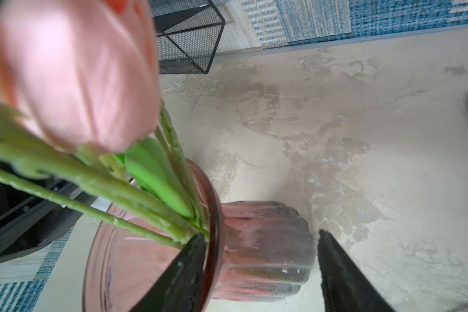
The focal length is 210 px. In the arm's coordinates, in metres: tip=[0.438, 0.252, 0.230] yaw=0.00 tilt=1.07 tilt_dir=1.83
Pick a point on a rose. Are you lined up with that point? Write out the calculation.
Rose: pixel (73, 52)
Spot straight below the gripper: (331, 255)
Gap right in the picture: about 0.002 m
Gap up in the picture: about 0.027 m
Picture right, in the arm's axes = (cos(yaw), sin(yaw)) = (cos(0.00), sin(0.00)) = (1.000, 0.000)
Picture up, in the arm's axes = (-sin(yaw), cos(yaw)) = (0.000, 1.000)
Move = gap right * picture right + gap up * picture up = 0.002 * (1.000, 0.000) + 0.027 * (0.000, 1.000) = (0.002, 0.027) m
Goal = tip + move = (0.438, 0.252) + (0.002, 0.027) = (0.440, 0.279) m
Distance to move = sqrt(0.002^2 + 0.027^2) = 0.027 m
Lined up (within 0.02 m)? 0.027 >= 0.02, so no
